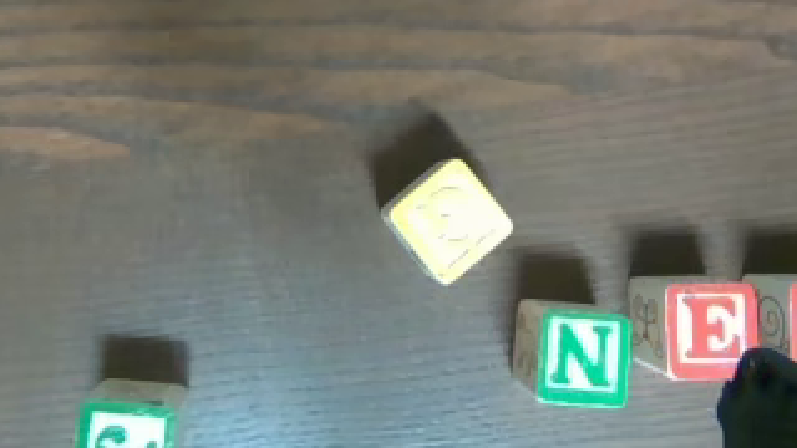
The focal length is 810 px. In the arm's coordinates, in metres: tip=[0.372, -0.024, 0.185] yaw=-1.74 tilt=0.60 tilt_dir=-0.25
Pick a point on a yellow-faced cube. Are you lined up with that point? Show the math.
Yellow-faced cube: pixel (447, 220)
Going straight down, the gripper lands at: (297, 284)
Error right in the image ≈ 0.047 m
Error up in the image ≈ 0.023 m
Image right, in the arm's axes = (cos(yaw), sin(yaw)) = (cos(-1.74), sin(-1.74)) = (-0.168, -0.986)
Image up, in the arm's axes = (-sin(yaw), cos(yaw)) = (0.986, -0.168)
Move = error right × image right + error up × image up = 0.047 × (-0.168, -0.986) + 0.023 × (0.986, -0.168) = (0.015, -0.050) m
Target = tip + move = (0.372, -0.024) + (0.015, -0.050) = (0.387, -0.074) m
Length of the move = √(0.015² + (-0.050)²) = 0.052 m
Lined up (within 0.02 m)? 0.052 ≥ 0.02, so no
